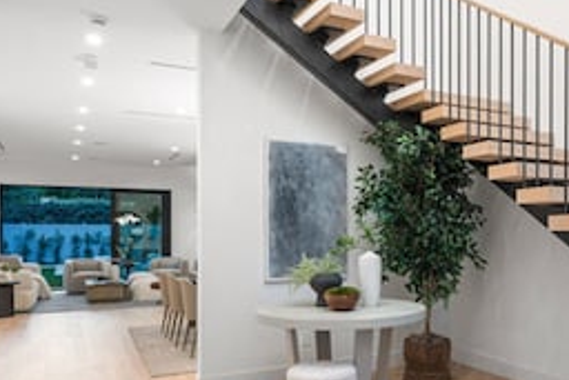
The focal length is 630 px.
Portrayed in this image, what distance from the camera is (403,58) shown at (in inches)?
237

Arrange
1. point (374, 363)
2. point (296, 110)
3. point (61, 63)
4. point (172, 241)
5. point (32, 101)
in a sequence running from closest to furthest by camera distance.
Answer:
point (374, 363) < point (296, 110) < point (61, 63) < point (32, 101) < point (172, 241)

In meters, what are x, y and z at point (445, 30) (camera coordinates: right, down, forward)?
(1.48, -1.45, 5.65)

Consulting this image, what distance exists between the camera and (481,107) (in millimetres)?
4566

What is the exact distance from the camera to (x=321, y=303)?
4129mm

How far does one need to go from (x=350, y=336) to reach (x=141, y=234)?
432 inches

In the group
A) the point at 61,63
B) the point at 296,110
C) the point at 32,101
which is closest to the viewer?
the point at 296,110

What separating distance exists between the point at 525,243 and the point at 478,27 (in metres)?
1.71

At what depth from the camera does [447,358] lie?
15.6ft

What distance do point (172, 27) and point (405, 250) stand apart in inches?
93.5

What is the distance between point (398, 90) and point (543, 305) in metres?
1.97

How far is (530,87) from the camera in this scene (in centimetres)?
469

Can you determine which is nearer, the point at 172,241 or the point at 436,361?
the point at 436,361

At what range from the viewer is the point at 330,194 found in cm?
521

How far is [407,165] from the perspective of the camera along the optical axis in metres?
4.62

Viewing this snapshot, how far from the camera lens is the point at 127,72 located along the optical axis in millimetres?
6442

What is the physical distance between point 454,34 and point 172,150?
291 inches

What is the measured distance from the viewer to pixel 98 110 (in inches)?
331

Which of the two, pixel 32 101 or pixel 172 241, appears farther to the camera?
pixel 172 241

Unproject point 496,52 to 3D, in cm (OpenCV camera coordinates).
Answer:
(177, -114, 509)

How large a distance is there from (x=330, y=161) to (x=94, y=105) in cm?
394

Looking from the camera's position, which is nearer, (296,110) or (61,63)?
(296,110)

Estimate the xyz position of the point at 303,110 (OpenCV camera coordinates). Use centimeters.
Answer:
(19, -63, 516)
